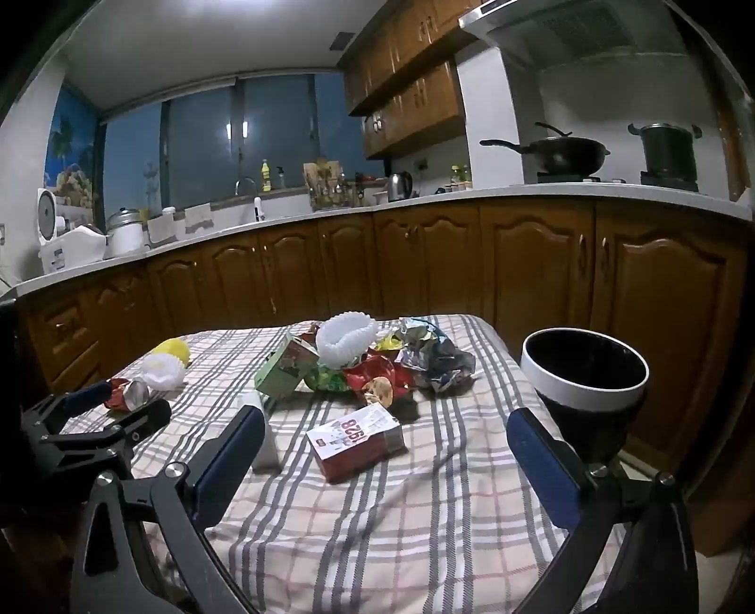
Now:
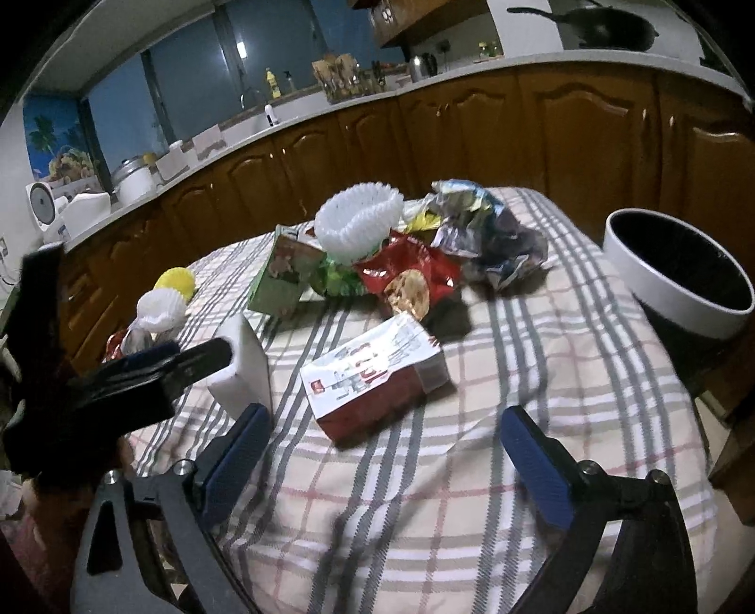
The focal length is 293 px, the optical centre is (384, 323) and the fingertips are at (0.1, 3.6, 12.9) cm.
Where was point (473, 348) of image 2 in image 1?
[419, 428]
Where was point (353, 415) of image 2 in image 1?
[343, 461]
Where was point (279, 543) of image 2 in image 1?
[292, 540]
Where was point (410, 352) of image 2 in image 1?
[380, 426]
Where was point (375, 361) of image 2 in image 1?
[358, 429]
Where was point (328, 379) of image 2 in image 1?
[327, 438]
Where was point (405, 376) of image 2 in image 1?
[377, 439]
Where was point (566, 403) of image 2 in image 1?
[478, 455]
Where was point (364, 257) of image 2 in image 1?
[346, 364]
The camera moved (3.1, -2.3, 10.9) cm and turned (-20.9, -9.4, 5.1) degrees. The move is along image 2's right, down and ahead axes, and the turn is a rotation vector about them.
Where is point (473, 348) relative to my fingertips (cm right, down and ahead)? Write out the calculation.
Same point in image 1: (419, 428)
Lens distortion: too large to triangulate
Depth by eye ≈ 18.9 cm
Right of the camera ≈ 6.0 cm
Down from the camera ≈ 1.7 cm
Offset = (right, down, depth) - fingertips = (6.0, 1.7, 18.9) - (0.1, 3.6, 12.9) = (5.9, -1.9, 6.0) cm
Would the fingertips close on that exact spot? no
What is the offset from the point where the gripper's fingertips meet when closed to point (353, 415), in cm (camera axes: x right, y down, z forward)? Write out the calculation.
Same point in image 1: (343, 461)
Lens distortion: too large to triangulate
Depth by eye ≈ 16.2 cm
Right of the camera = (x - centre x) · depth / focal length = (353 - 384) · 16.2 / 293 = -1.7 cm
Down from the camera = (y - centre y) · depth / focal length = (415 - 323) · 16.2 / 293 = 5.1 cm
Offset = (right, down, depth) - fingertips = (-1.7, 5.1, 16.2) - (0.1, 3.6, 12.9) = (-1.8, 1.5, 3.3) cm
Would the fingertips close on that exact spot? no
